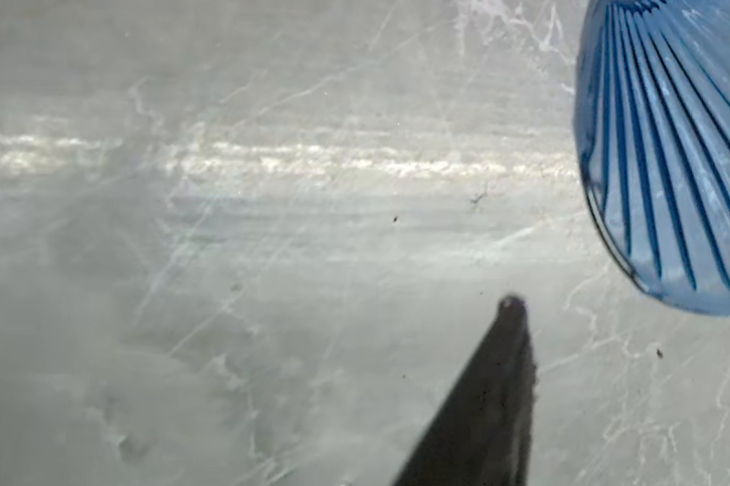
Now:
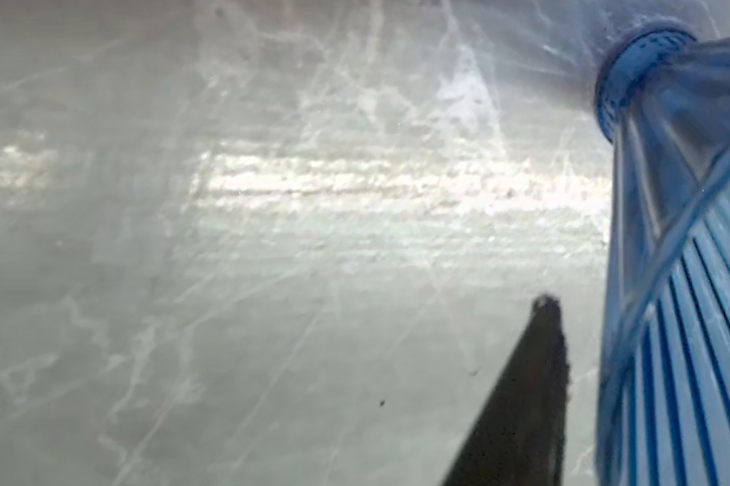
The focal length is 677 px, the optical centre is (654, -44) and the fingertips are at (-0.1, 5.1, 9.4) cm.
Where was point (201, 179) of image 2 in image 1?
out of view
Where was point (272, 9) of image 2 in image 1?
out of view
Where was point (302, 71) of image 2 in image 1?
out of view
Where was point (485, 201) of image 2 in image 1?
[483, 39]
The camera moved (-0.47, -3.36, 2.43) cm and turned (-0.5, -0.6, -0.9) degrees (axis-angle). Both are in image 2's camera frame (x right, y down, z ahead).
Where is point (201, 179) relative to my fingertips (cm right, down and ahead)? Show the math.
In image 1: out of view, so can't triangulate
Depth ≈ 12.5 cm
Right of the camera ≈ -8.3 cm
Down from the camera ≈ 3.9 cm
Offset = (right, down, depth) - fingertips = (-8.3, 3.9, 12.5) - (-0.1, 5.1, 9.4) = (-8.2, -1.2, 3.1) cm
Between the fingers? no
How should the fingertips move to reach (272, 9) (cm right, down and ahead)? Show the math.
In image 1: out of view, so can't triangulate
Depth ≈ 12.3 cm
Right of the camera = (x - centre x) × depth / focal length = (272 - 654) × 12.3 / 677 = -6.9 cm
Down from the camera = (y - centre y) × depth / focal length = (9 - (-44)) × 12.3 / 677 = 1.0 cm
Offset = (right, down, depth) - fingertips = (-6.9, 1.0, 12.3) - (-0.1, 5.1, 9.4) = (-6.8, -4.1, 2.9) cm
Between the fingers? no
